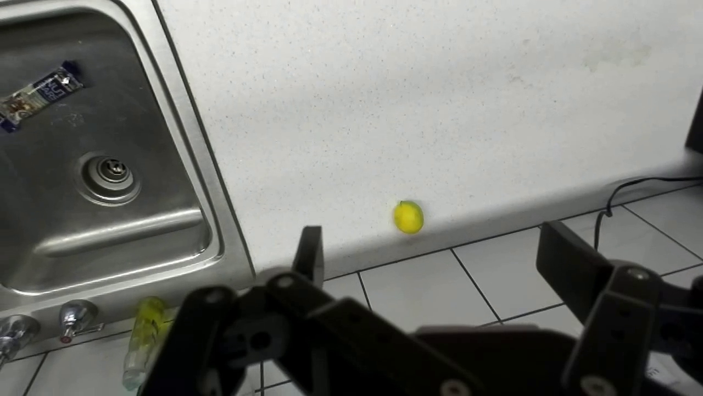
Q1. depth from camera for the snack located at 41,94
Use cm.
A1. 65.1 cm from the camera.

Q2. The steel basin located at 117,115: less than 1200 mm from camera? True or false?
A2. True.

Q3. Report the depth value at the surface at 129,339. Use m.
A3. About 0.751 m.

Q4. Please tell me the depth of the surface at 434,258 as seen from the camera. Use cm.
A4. Roughly 82.6 cm.

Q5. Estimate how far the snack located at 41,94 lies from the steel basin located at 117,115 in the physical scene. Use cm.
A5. approx 11.0 cm

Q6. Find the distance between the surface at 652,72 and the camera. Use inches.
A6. About 29.3 in from the camera.

